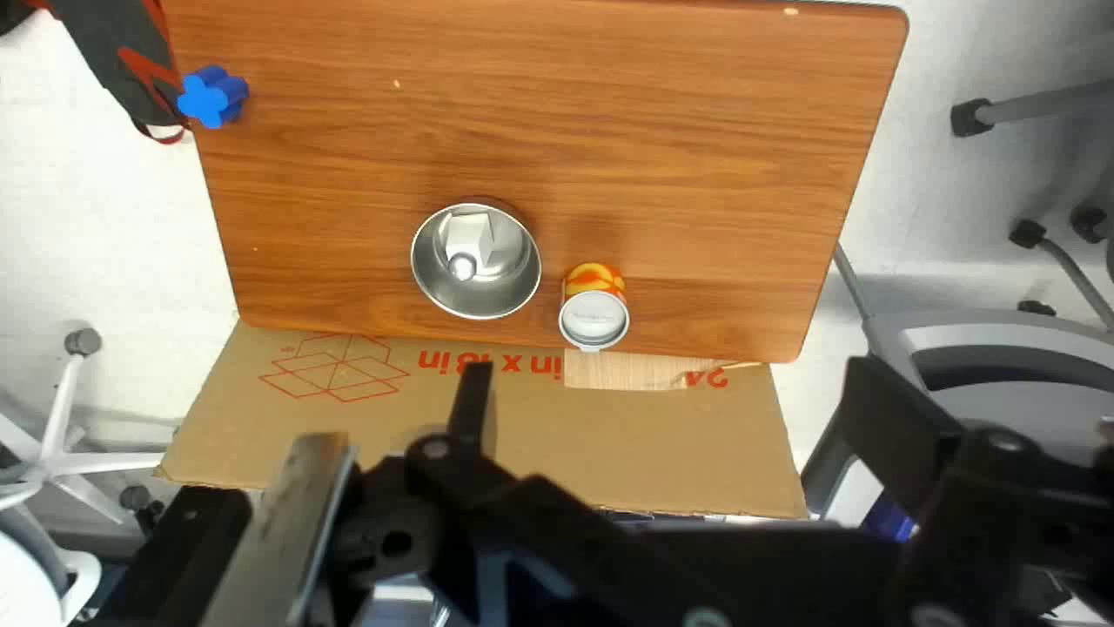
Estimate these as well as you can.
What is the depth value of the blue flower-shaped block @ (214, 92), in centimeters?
51.0 centimeters
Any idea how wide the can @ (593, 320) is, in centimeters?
6.1 centimeters
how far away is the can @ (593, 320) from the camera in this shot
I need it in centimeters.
60.0 centimeters
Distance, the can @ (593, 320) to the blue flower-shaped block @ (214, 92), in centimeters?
36.9 centimeters
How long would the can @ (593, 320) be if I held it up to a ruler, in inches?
3.4 inches
